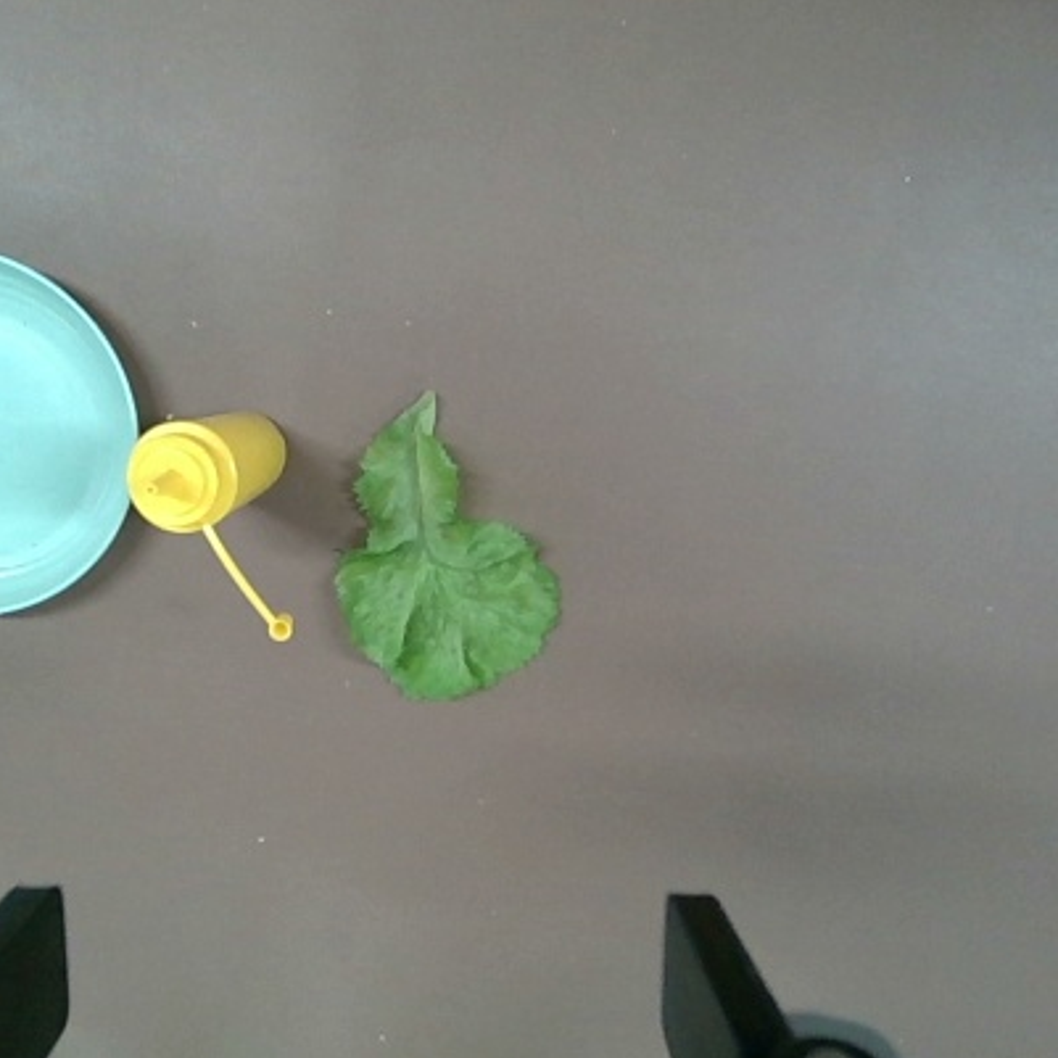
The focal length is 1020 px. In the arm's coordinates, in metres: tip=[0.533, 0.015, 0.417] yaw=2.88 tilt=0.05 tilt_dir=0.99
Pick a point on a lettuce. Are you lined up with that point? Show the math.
Lettuce: pixel (436, 571)
Spot straight below the gripper: (425, 537)
Offset right in the picture: about 0.006 m
Offset up in the picture: about -0.019 m
Picture right, in the arm's axes = (cos(yaw), sin(yaw)) = (cos(2.88), sin(2.88)) = (-0.966, 0.259)
Picture up, in the arm's axes = (-sin(yaw), cos(yaw)) = (-0.259, -0.966)
Move = offset right * picture right + offset up * picture up = 0.006 * (-0.966, 0.259) + (-0.019) * (-0.259, -0.966) = (-0.001, 0.020) m
Goal = tip + move = (0.533, 0.015) + (-0.001, 0.020) = (0.532, 0.035) m
Distance to move = sqrt((-0.001)^2 + 0.020^2) = 0.02002 m
Lined up (within 0.02 m)? 0.02002 >= 0.02, so no
